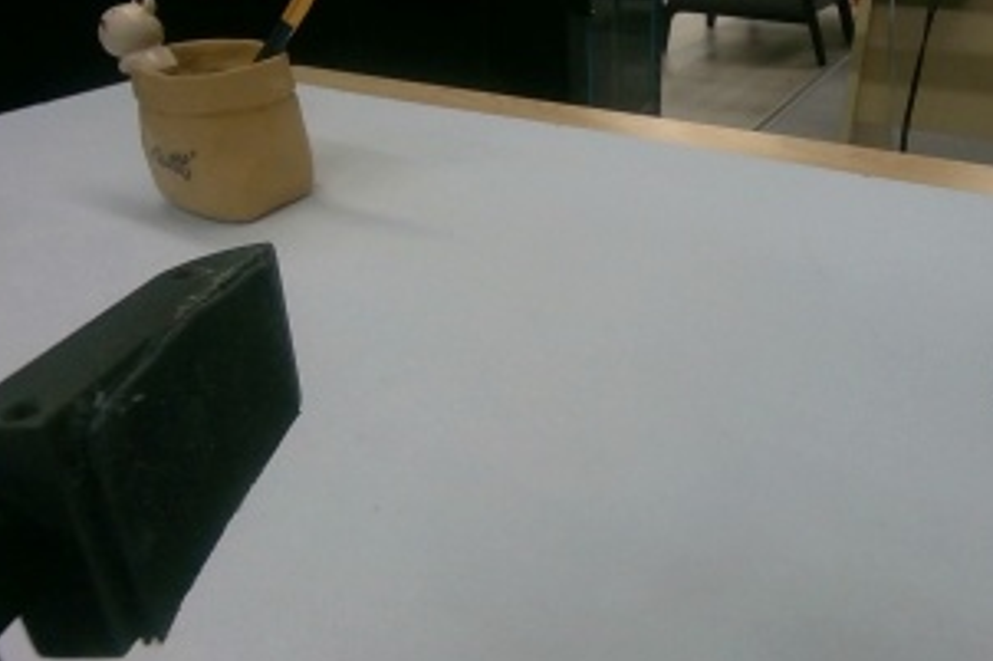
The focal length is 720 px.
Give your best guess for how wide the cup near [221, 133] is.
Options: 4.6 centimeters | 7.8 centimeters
7.8 centimeters
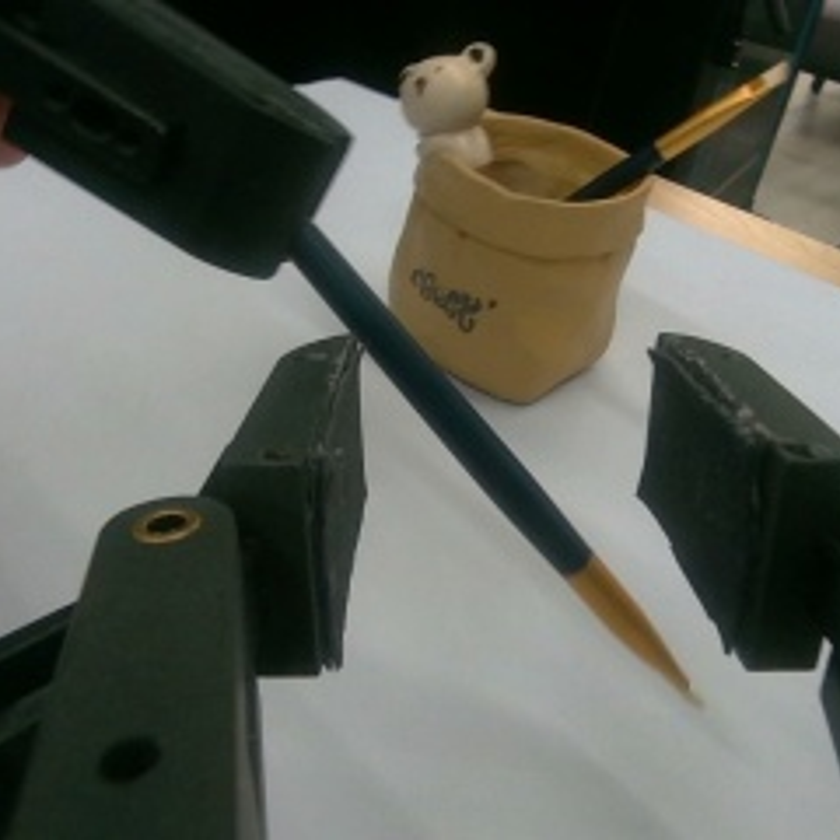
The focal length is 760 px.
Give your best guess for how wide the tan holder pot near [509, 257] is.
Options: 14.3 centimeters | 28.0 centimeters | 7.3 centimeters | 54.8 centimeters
7.3 centimeters
